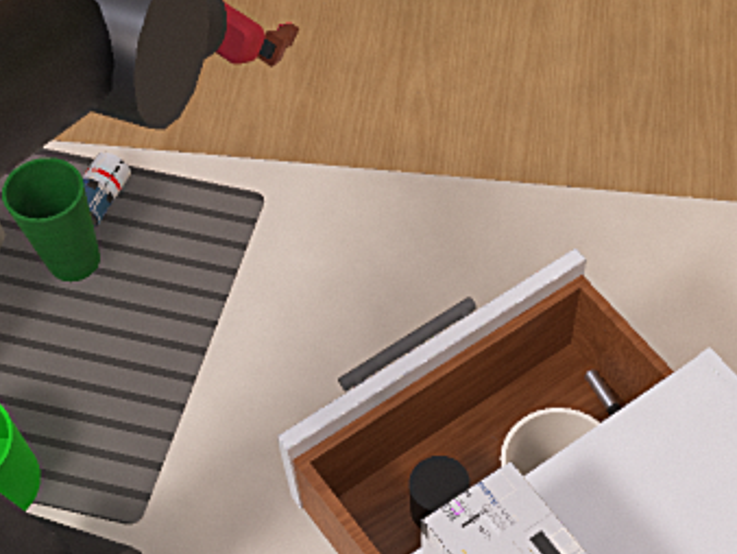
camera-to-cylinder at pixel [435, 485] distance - 0.863 metres
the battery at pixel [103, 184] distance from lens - 1.191 metres
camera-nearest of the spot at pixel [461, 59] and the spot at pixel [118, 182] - the spot at pixel [118, 182]
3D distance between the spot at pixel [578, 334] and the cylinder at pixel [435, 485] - 0.172 metres
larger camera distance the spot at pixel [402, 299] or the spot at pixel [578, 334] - the spot at pixel [402, 299]
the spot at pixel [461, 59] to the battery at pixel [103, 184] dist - 1.296 metres
